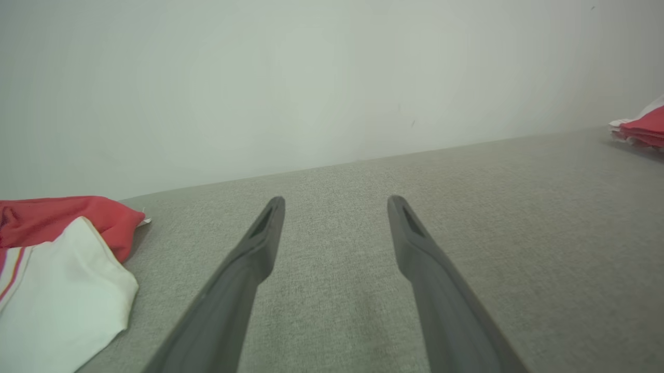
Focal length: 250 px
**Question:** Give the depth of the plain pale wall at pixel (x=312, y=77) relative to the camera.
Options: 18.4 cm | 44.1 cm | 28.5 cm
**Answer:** 44.1 cm

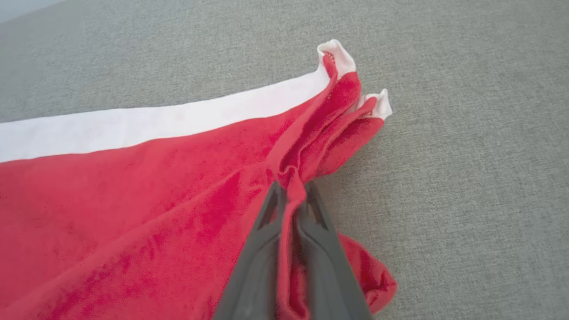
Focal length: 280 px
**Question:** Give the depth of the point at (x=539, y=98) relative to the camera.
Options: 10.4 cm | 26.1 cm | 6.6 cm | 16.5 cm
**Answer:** 16.5 cm

